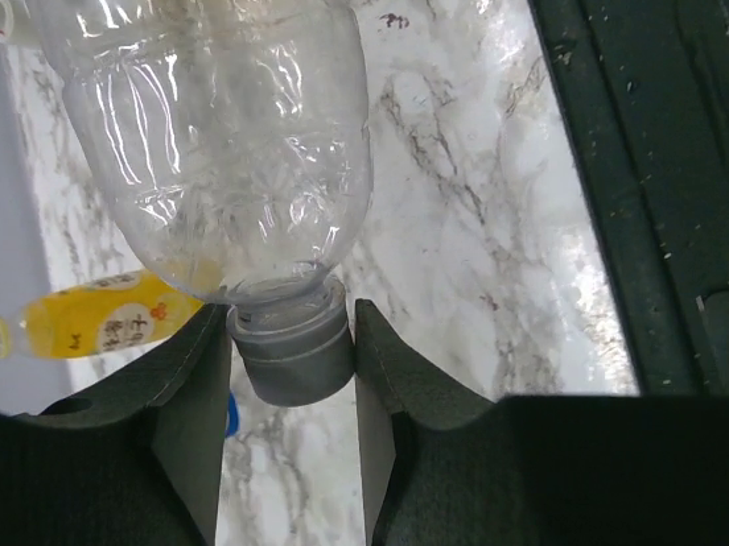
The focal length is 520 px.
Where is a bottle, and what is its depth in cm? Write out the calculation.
Position in the image: (131, 309)
Opposite edges: (78, 287), (94, 352)
Apparent size = √((94 − 78)² + (352 − 287)²) = 67 px
Real size ≈ 5.6 cm
Depth = focal length × real size / apparent size = 520 × 5.6 / 67 = 43.5 cm
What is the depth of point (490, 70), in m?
0.35
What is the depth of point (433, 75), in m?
0.37
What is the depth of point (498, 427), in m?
0.04
